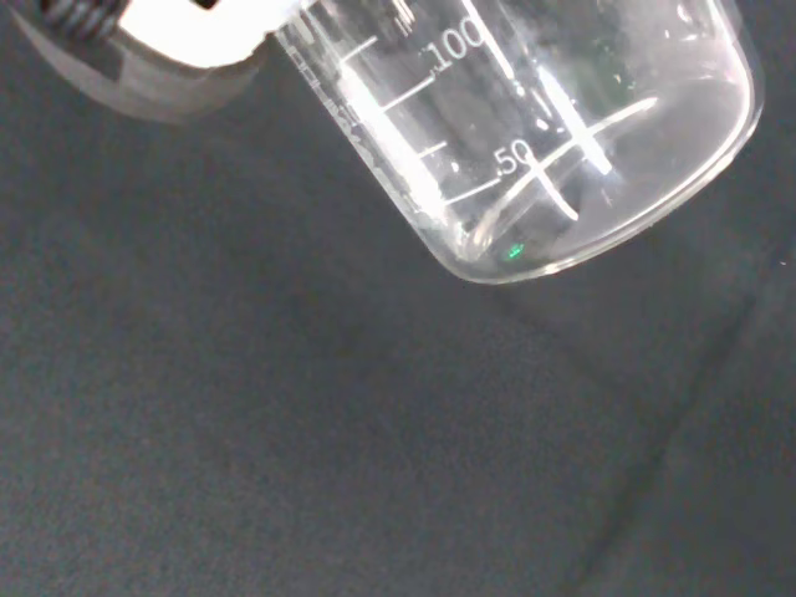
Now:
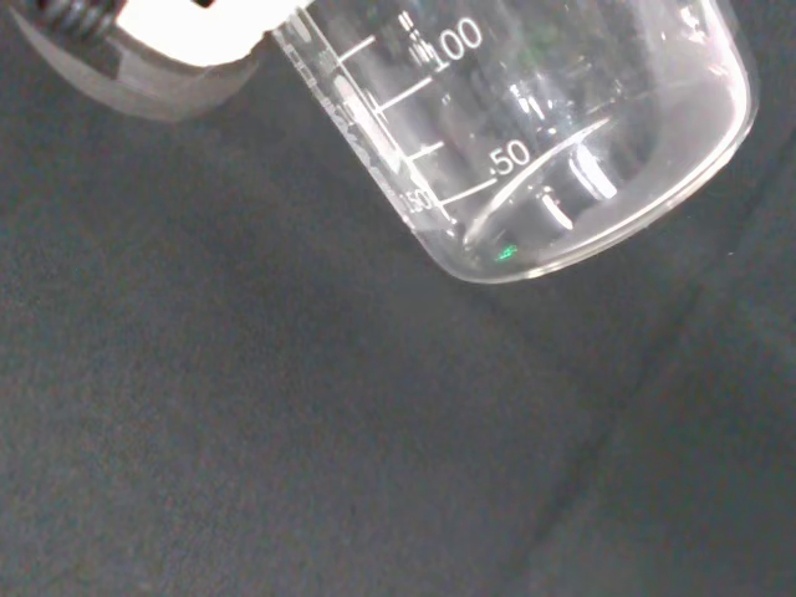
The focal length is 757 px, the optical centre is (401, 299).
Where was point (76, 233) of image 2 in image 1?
[105, 240]
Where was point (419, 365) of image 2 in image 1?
[455, 377]
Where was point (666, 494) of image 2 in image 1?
[728, 522]
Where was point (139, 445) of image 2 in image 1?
[165, 460]
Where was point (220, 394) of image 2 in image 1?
[248, 407]
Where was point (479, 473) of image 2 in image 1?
[522, 495]
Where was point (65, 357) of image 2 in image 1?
[91, 366]
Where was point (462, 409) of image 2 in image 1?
[501, 426]
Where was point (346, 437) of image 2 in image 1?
[379, 454]
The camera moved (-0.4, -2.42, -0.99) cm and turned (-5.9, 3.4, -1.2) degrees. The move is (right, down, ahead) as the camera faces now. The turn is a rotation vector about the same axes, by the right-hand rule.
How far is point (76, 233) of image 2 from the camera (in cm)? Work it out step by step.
Match in image 1: (105, 240)
Lens distortion: small
Corrected for the turn = (105, 240) rotated by (5.9, -3.4, 1.2) degrees = (49, 151)
Parallax in y = 151 - 233 = -82 px
Pixels from centre = 151 - 299 = -148 px
Depth = (focal length · move down - pixels from centre · move ahead) / parallax = (757 · (-2.42) - (-148) · (-0.99)) / (-82) = (-1831.94 - 146.52) / (-82) = -1978.46 / (-82) = 24.1 cm
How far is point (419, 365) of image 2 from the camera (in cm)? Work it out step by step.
Match in image 1: (455, 377)
Lens distortion: small
Corrected for the turn = (455, 377) rotated by (5.9, -3.4, 1.2) degrees = (409, 299)
Parallax in y = 299 - 365 = -66 px
Pixels from centre = 299 - 299 = 0 px
Depth = (focal length · move down - pixels from centre · move ahead) / parallax = (757 · (-2.42) - 0 · (-0.99)) / (-66) = (-1831.94 - 0) / (-66) = -1831.94 / (-66) = 27.8 cm
